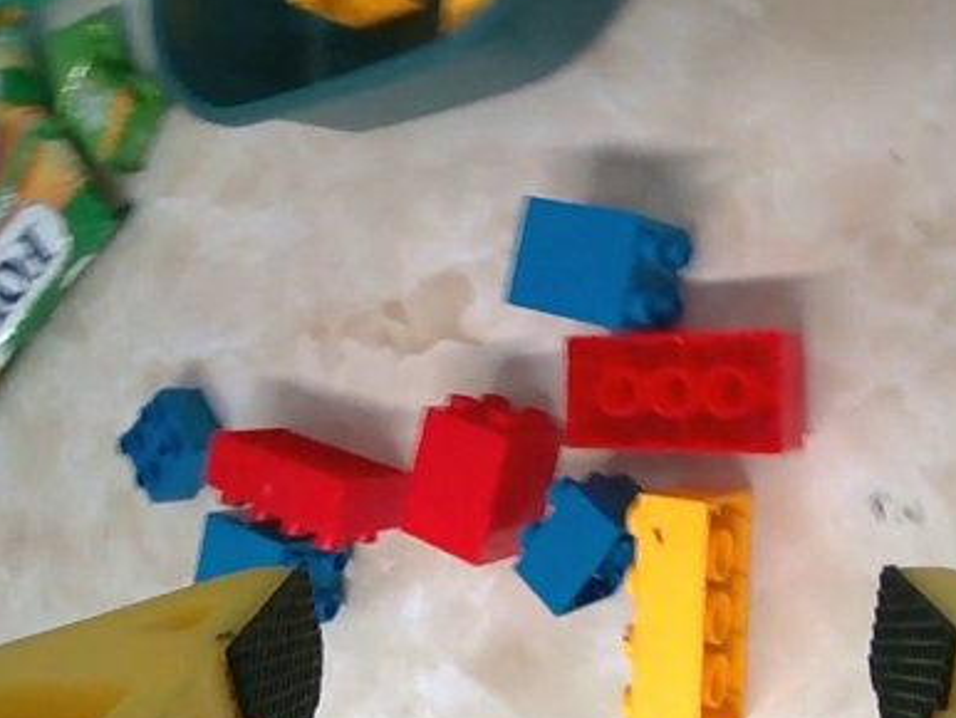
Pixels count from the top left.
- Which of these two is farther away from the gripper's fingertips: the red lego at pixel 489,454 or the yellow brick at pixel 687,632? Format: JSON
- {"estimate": "red lego"}
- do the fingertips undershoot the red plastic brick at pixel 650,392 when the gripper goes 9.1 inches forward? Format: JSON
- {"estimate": false}
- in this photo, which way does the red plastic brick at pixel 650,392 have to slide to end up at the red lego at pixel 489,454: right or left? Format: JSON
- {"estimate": "left"}
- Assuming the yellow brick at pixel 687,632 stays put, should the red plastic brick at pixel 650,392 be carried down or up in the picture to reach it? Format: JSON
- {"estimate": "down"}
